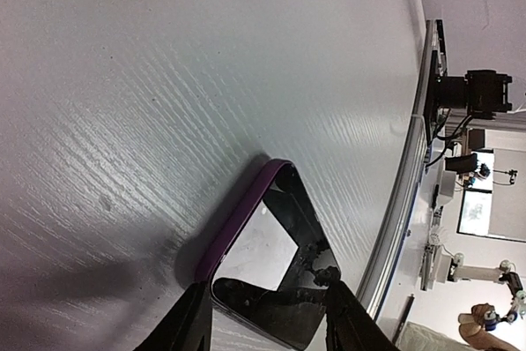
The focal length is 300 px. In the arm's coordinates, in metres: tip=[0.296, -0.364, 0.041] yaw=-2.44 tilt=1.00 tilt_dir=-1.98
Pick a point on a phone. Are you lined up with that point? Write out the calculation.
Phone: at (269, 266)
Spot straight below the gripper: (217, 278)
Error right in the picture ≈ 0.035 m
Error up in the picture ≈ -0.008 m (as if seen from straight overhead; perspective puts the point's pixel above the landing spot)
Picture right, in the arm's axes = (cos(yaw), sin(yaw)) = (cos(-2.44), sin(-2.44)) = (-0.764, -0.645)
Picture up, in the arm's axes = (-sin(yaw), cos(yaw)) = (0.645, -0.764)
Move = error right × picture right + error up × picture up = 0.035 × (-0.764, -0.645) + (-0.008) × (0.645, -0.764) = (-0.032, -0.016) m
New position = tip + move = (0.296, -0.364) + (-0.032, -0.016) = (0.264, -0.380) m
Distance to move = √((-0.032)² + (-0.016)²) = 0.036 m
Lined up (within 0.02 m)? 0.036 ≥ 0.02, so no
